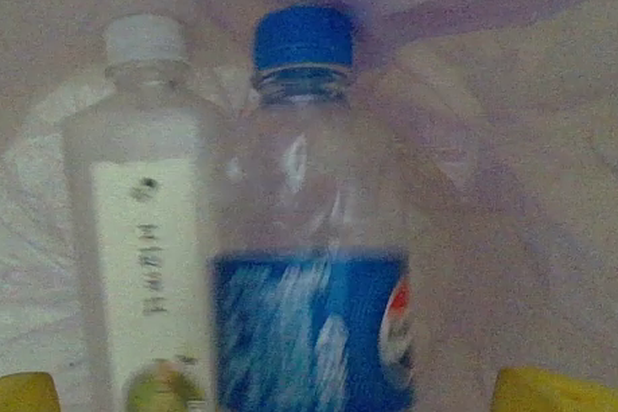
### Q: distance between the bottle at column 140, row 162 and the blue cap at column 295, row 34?
[a] 6.6 cm
[b] 12.4 cm
[c] 23.3 cm
[d] 43.7 cm
[a]

### The bottle at column 140, row 162 — depth?
[a] 70.8 cm
[b] 142.3 cm
[c] 35.3 cm
[d] 17.6 cm
[d]

### To pick up the white cap at column 146, row 37, how wide is it across in cm?
1.5 cm.

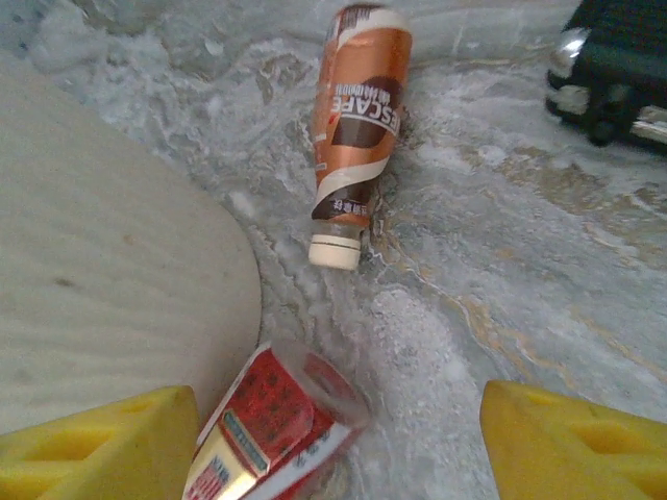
### Q: distance between the white cap at column 337, row 252 and the orange-brown bottle at column 362, row 82?
[a] 21.2 cm
[b] 89.5 cm
[c] 10.4 cm
[d] 43.6 cm
[c]

### The white cap — depth?
[a] 12.0 cm
[b] 8.3 cm
[c] 24.7 cm
[d] 17.2 cm
[c]

